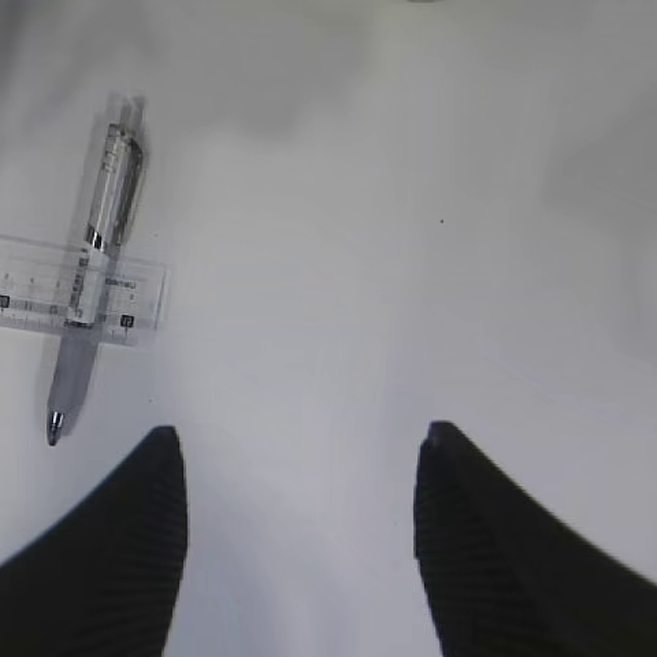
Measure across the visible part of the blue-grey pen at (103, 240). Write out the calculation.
True size ~ 14.8 cm
Opposite edges: (56, 442), (135, 106)
Size in pixels = sqrt((135 - 56)**2 + (442 - 106)**2) = 345 px
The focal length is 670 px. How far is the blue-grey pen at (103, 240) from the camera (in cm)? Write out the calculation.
Depth = focal length * true size / size in pixels = 670 * 14.8 / 345 = 28.7 cm
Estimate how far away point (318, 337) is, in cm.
30.7
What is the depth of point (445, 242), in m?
0.31
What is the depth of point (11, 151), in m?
0.28
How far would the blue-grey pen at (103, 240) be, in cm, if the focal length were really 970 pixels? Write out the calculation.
Depth = focal length * true size / size in pixels = 970 * 14.8 / 345 = 41.6 cm
